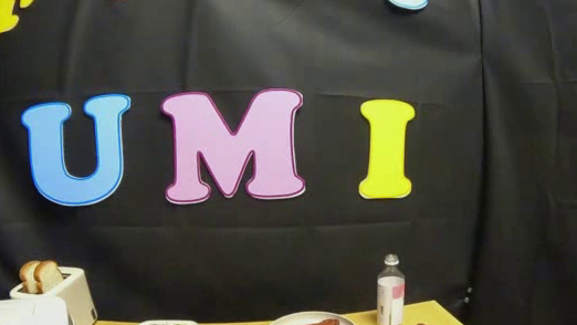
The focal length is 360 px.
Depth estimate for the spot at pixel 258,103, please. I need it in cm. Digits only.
89.3
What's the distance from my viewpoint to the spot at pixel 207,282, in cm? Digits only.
85.2
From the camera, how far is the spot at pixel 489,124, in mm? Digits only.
1019
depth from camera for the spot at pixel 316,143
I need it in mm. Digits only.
920
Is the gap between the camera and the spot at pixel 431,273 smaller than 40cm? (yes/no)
No.
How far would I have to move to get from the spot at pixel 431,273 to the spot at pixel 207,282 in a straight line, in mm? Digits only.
659
